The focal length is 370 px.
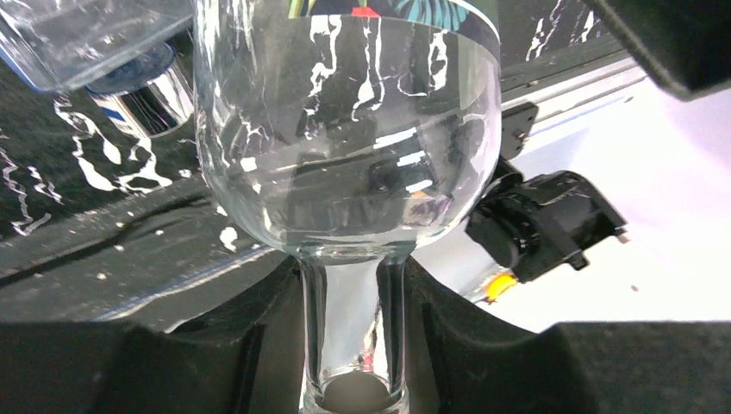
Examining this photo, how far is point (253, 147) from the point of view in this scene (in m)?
0.085

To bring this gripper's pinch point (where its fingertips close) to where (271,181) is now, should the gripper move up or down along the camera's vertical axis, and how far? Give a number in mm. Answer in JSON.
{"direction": "up", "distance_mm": 24}

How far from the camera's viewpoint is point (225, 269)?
1.058 ft

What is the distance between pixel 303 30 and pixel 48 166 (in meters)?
0.193

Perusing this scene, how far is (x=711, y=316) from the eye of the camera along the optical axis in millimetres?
490

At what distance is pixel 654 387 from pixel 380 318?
79 millimetres

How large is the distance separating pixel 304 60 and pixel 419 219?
0.046 meters

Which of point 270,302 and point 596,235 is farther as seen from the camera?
point 596,235

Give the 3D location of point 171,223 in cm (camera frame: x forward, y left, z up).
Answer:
(26.7, 13.5, -0.9)

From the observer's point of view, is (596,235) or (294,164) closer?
(294,164)

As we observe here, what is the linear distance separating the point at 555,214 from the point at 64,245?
338mm

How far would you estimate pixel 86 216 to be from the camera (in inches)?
9.03

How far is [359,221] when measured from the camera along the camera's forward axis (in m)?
0.089

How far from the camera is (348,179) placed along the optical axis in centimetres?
8.6

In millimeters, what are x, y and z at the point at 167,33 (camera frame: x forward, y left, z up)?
(114, 59, 55)

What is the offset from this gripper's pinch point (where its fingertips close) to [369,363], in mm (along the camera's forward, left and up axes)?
(-44, -5, -26)

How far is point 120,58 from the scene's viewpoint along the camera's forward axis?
0.354 feet

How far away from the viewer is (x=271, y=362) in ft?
0.250

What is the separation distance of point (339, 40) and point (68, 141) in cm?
18.5

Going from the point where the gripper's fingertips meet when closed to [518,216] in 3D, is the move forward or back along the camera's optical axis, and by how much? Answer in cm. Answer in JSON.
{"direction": "forward", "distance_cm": 13.1}

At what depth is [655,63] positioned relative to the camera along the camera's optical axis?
0.082 m

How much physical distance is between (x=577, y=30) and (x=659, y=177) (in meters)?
0.268

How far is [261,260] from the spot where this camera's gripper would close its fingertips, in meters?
0.209

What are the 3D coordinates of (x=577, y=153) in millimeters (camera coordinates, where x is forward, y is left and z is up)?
(529, -313, 82)

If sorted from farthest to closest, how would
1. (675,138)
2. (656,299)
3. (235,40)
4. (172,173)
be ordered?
(656,299) → (675,138) → (172,173) → (235,40)

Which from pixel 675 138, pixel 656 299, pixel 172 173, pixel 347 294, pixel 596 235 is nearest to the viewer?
pixel 347 294

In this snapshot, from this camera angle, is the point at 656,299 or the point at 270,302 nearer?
the point at 270,302
